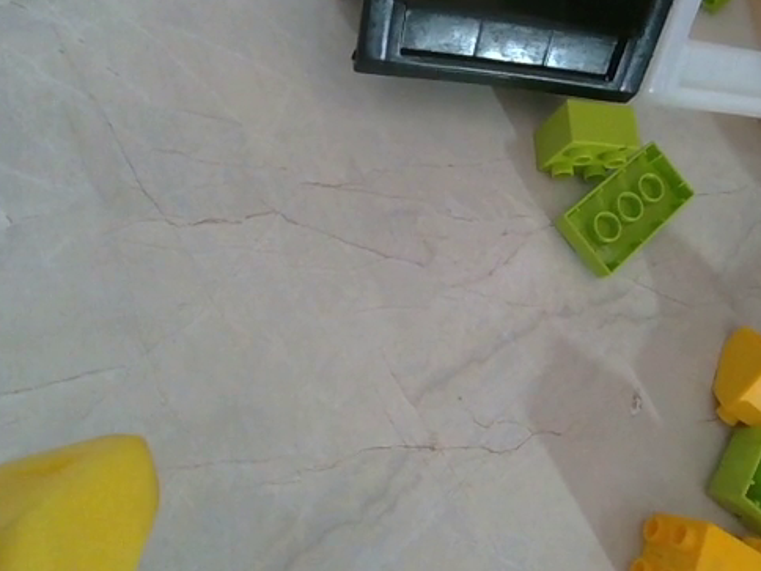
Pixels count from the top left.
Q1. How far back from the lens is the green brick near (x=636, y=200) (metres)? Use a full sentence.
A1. In this image, the depth of the green brick near (x=636, y=200) is roughly 0.269m.

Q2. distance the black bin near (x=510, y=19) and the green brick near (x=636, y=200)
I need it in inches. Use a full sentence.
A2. A string stretched from the black bin near (x=510, y=19) to the green brick near (x=636, y=200) would measure 3.7in.

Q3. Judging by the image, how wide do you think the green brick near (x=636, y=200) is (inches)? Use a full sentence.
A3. To fit around the green brick near (x=636, y=200), the fingers should spread 1.2in.

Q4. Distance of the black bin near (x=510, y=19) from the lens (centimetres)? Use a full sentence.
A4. From where the picture was taken, the black bin near (x=510, y=19) is about 23.3cm away.

